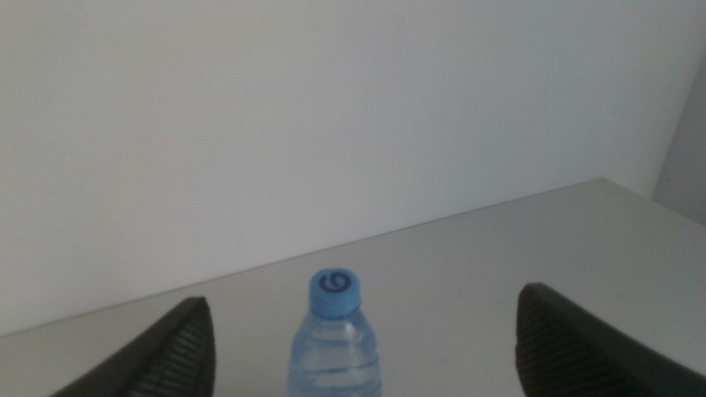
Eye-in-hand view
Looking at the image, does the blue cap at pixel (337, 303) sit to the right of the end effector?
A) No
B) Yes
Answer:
A)
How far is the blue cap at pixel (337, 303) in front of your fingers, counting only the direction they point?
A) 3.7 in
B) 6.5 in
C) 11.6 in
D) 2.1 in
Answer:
B)
